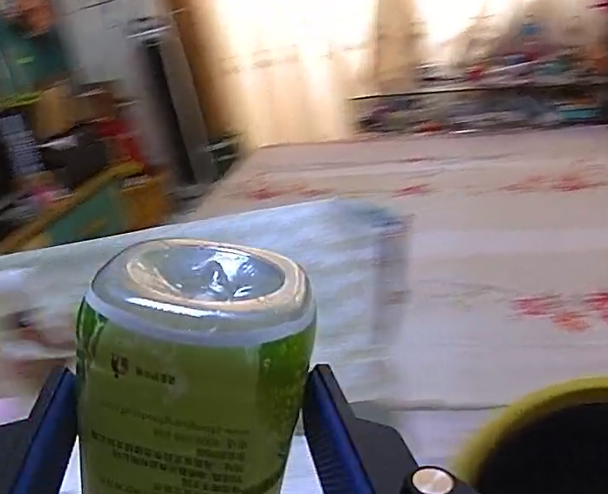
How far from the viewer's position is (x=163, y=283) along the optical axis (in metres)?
0.094

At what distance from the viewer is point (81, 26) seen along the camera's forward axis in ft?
7.637

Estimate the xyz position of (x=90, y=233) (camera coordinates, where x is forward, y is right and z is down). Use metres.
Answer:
(2.041, -0.855, -0.055)

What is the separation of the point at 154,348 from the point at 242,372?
1.5 cm

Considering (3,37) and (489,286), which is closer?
(489,286)

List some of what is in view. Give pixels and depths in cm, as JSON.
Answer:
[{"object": "green-and-white bottle", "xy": [194, 426], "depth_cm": 8.7}]

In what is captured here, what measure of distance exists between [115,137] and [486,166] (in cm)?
160.4

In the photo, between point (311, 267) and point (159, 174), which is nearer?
point (311, 267)

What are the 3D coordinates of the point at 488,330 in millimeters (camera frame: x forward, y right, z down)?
(1124, 412, 178)

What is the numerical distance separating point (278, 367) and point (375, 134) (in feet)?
8.355

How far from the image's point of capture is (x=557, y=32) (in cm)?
233.8

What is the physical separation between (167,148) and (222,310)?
8.357 ft

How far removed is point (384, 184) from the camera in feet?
6.434

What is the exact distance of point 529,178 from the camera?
177.6cm

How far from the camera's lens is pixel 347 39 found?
264.7 centimetres

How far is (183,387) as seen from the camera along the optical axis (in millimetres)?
84

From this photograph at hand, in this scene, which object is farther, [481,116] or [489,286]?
[481,116]

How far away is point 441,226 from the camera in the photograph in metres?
1.587
